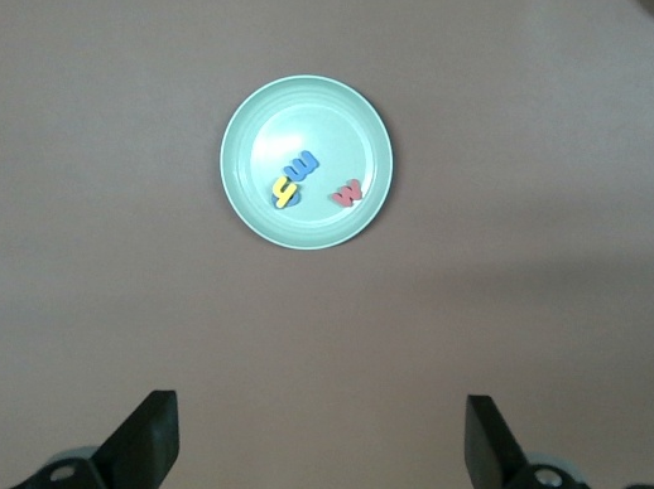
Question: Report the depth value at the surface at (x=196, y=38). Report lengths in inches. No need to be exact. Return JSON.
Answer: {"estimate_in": 23}

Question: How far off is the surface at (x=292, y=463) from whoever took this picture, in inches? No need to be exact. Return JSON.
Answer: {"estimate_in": 26}

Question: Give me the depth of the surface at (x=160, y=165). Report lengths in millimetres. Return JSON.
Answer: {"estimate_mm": 604}

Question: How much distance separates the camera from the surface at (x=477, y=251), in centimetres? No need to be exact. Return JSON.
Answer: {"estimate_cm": 59}

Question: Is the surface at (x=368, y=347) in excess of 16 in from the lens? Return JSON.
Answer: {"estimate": true}

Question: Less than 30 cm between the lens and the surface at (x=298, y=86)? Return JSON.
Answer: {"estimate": false}

